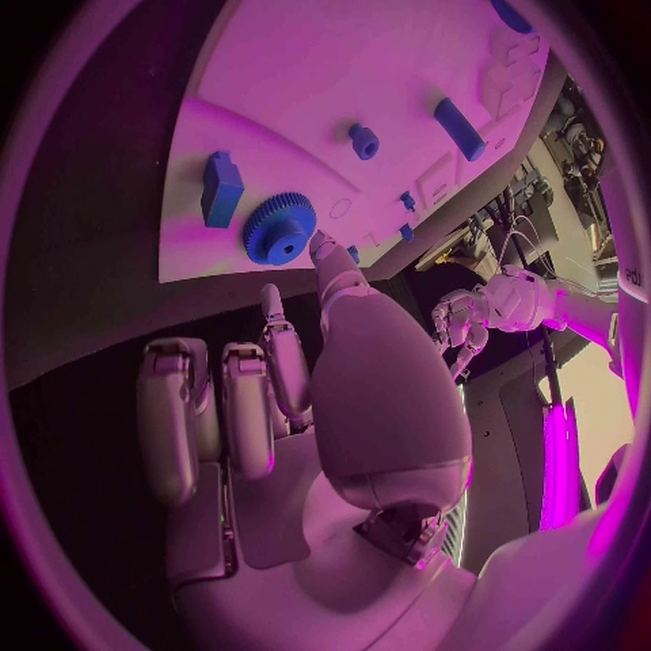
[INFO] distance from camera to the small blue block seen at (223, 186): 0.060m
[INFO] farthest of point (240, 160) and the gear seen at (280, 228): the gear seen at (280, 228)
